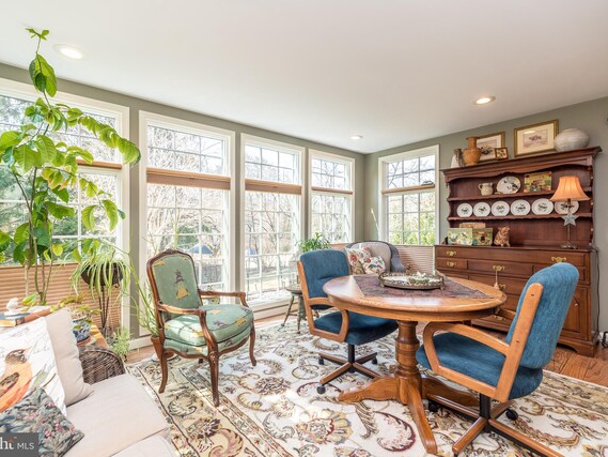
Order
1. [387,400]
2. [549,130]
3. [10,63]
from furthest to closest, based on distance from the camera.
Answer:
[549,130], [10,63], [387,400]

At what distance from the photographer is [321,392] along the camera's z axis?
87.0 inches

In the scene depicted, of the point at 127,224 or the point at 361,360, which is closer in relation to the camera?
the point at 361,360

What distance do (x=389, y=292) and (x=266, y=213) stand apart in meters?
2.60

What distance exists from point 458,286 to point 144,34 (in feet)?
9.18

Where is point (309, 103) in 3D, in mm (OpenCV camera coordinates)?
(57, -1327, 3234)

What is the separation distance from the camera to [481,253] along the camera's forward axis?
11.7 ft

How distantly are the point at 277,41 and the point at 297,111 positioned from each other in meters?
1.32

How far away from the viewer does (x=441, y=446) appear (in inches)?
65.7

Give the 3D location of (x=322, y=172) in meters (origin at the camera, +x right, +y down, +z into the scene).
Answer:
(0.30, -0.90, 4.95)

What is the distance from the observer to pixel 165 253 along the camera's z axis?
2641 millimetres

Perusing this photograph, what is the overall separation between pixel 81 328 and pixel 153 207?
5.76 feet

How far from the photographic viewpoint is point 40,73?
1.94m

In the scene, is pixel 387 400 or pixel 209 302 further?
pixel 209 302

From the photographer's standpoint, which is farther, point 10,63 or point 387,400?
point 10,63

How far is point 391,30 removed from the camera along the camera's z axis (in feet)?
6.67

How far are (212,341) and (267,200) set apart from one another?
2.42 m

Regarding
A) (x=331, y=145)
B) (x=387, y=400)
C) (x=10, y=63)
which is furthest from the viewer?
(x=331, y=145)

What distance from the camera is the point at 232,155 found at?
3.81 meters

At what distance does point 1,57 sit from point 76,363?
2599mm

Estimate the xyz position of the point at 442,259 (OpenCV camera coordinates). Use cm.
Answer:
(178, 40, 388)

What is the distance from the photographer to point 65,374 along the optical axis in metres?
1.29

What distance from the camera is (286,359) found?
2.80 metres
